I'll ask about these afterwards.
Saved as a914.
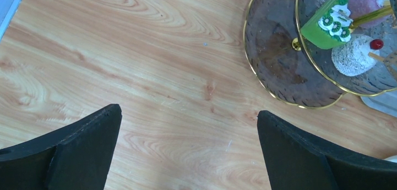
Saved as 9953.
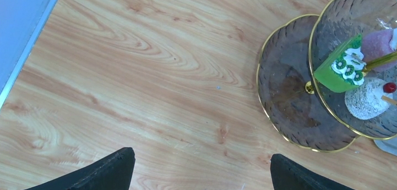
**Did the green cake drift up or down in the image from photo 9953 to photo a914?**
Up

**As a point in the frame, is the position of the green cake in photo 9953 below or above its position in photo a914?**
Below

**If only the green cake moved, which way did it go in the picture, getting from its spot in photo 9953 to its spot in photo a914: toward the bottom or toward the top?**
Toward the top

